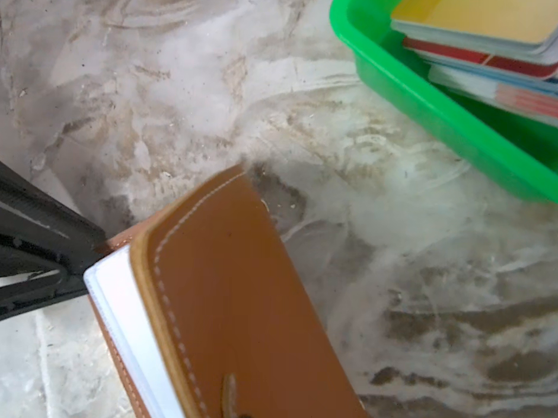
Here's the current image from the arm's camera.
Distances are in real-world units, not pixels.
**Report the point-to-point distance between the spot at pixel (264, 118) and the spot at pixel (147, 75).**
5.9 cm

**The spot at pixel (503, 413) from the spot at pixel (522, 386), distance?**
1.0 cm

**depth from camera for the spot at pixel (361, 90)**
16.4 cm

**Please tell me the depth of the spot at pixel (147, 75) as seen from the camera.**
17.6 cm

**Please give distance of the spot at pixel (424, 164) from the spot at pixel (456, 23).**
4.5 cm

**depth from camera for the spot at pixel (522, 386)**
14.4 cm

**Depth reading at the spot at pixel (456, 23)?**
13.6 cm

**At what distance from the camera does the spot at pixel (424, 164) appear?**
15.8 cm

